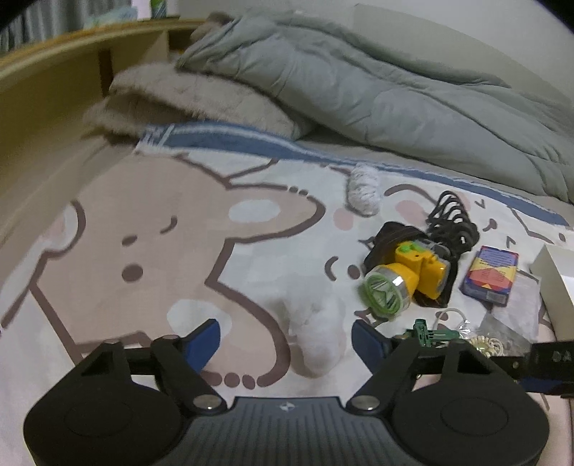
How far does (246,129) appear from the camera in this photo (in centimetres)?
42.9

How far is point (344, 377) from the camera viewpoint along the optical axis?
0.20 m

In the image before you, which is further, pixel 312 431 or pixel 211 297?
pixel 211 297

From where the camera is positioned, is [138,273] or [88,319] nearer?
[88,319]

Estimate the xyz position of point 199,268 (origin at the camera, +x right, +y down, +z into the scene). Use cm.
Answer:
(-9.1, 0.7, 27.0)

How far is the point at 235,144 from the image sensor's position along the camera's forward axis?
0.42m

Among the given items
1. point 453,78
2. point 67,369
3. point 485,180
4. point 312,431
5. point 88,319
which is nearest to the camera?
point 312,431

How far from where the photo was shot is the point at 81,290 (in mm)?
216

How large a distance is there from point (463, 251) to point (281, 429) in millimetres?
318

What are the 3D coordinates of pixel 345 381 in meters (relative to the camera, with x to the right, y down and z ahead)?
(0.047, 0.095, 0.194)

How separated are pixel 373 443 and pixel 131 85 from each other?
0.61 metres

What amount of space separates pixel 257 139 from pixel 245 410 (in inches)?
17.54

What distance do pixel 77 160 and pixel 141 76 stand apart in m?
0.22

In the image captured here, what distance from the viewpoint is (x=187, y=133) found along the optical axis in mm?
422

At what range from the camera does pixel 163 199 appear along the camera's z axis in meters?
0.34

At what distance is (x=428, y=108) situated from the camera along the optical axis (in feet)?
1.56

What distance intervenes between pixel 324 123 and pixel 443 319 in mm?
448

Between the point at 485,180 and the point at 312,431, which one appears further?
the point at 485,180

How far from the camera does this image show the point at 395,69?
0.51 meters

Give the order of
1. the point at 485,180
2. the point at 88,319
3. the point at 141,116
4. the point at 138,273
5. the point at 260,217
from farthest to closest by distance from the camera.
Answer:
1. the point at 485,180
2. the point at 141,116
3. the point at 260,217
4. the point at 138,273
5. the point at 88,319

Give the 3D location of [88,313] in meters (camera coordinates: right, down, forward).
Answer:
(-0.190, 0.050, 0.202)

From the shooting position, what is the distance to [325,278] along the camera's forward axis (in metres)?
0.27

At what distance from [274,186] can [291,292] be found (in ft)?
0.59
